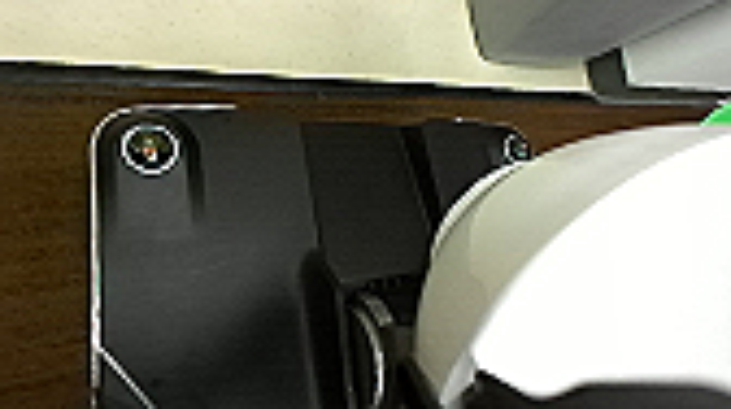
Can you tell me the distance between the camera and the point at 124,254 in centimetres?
39.8

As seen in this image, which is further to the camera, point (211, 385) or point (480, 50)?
point (480, 50)

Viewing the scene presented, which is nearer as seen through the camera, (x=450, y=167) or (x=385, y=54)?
(x=450, y=167)

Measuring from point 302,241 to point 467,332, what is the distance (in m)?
0.320

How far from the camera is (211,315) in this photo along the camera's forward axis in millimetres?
409

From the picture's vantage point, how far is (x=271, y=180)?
47.0cm

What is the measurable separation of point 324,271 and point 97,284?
21.8 cm

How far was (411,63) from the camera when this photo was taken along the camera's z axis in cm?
90.3

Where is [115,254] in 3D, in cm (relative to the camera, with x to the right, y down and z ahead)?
(-25.0, 5.0, 39.5)

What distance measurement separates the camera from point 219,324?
41.0cm

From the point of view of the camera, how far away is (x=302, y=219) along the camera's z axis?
1.532 feet

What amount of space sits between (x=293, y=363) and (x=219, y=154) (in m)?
0.247

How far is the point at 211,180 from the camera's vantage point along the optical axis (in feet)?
1.462

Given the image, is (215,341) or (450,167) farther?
(450,167)

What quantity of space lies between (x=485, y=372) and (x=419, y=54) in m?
0.875

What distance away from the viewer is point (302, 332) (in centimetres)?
42.4

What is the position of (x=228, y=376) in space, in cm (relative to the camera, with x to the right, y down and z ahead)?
(-13.9, 17.4, 40.0)
